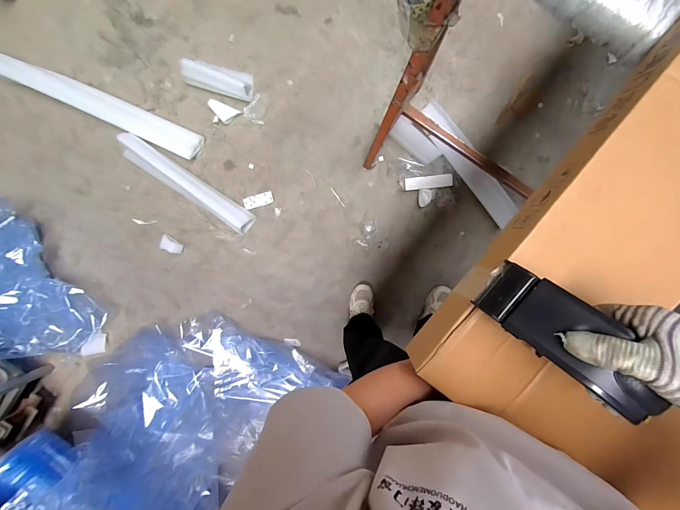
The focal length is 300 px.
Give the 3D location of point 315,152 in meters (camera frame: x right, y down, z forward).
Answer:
(-0.100, -0.417, 1.214)

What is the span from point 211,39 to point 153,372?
1424 millimetres

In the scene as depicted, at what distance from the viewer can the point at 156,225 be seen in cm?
129.4

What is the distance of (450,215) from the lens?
123.1 cm

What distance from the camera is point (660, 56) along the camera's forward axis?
13.33 inches

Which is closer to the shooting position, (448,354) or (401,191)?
(448,354)

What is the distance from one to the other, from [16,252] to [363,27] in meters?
1.655

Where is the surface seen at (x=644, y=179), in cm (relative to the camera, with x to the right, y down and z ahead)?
(32.7, -8.1, 32.1)

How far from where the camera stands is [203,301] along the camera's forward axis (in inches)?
50.25

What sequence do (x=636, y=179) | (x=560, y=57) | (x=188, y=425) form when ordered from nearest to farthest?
1. (x=636, y=179)
2. (x=560, y=57)
3. (x=188, y=425)

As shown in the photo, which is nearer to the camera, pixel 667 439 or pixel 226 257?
pixel 667 439

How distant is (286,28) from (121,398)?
1.681 meters

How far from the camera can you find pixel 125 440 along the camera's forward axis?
3.942ft

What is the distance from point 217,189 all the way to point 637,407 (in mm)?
1327

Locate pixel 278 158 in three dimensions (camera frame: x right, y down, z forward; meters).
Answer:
(-0.253, -0.398, 1.236)

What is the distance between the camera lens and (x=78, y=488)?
1.034 metres

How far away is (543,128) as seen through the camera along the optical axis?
4.006 ft

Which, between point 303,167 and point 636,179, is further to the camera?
point 303,167

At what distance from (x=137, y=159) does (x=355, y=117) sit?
2.991 ft

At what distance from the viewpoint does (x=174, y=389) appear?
1.276m

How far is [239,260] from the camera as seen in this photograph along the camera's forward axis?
128.1cm

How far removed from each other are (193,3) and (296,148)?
710 millimetres

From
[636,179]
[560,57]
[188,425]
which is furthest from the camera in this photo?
[188,425]
